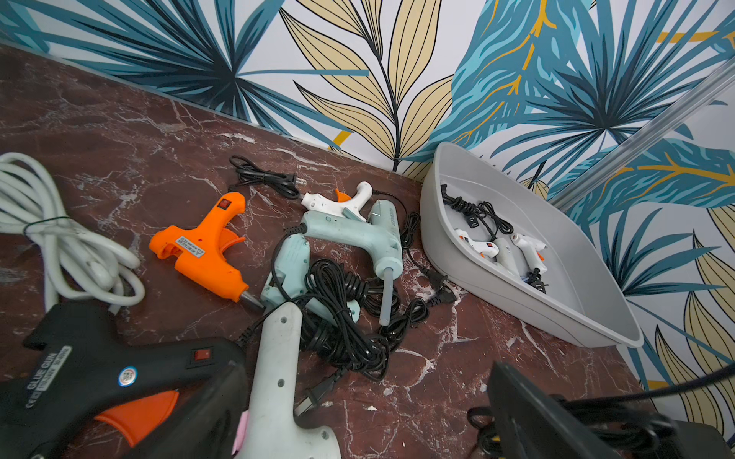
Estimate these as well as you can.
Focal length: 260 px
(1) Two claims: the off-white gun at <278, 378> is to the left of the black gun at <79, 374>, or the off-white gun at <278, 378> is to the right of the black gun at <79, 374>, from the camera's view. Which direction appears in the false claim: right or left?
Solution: left
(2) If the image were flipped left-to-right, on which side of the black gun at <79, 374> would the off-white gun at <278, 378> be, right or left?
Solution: left
